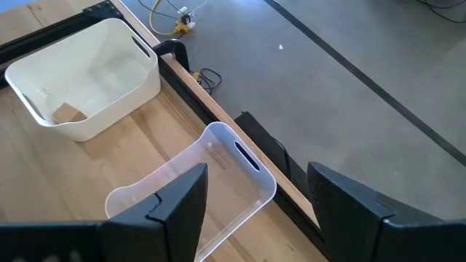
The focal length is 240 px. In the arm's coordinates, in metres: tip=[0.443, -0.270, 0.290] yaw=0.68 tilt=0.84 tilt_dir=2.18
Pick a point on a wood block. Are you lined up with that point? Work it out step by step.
Wood block: at (67, 113)
Spot straight below the gripper: (228, 229)
Gap right in the picture: about -0.272 m
Gap up in the picture: about 0.168 m
Picture right, in the arm's axes = (cos(yaw), sin(yaw)) = (cos(0.68), sin(0.68)) = (0.778, 0.629)
Picture up, in the arm's axes = (-sin(yaw), cos(yaw)) = (-0.629, 0.778)
Move = gap right * picture right + gap up * picture up = -0.272 * (0.778, 0.629) + 0.168 * (-0.629, 0.778) = (-0.317, -0.040) m
New position = tip + move = (0.443, -0.270) + (-0.317, -0.040) = (0.126, -0.310) m
Distance to move = sqrt((-0.317)^2 + (-0.040)^2) = 0.320 m
Lined up (within 0.02 m)? 0.320 >= 0.02, so no
